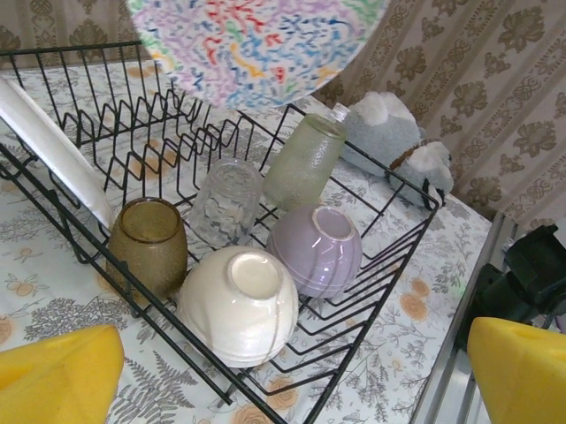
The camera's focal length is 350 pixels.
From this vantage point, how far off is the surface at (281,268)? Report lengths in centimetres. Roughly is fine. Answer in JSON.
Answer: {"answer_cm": 32}
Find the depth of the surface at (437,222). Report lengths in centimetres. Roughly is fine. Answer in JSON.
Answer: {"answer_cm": 62}
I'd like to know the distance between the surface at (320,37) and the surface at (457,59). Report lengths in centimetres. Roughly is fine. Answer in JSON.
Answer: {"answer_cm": 51}
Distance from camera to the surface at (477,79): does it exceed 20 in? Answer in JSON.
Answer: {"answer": true}
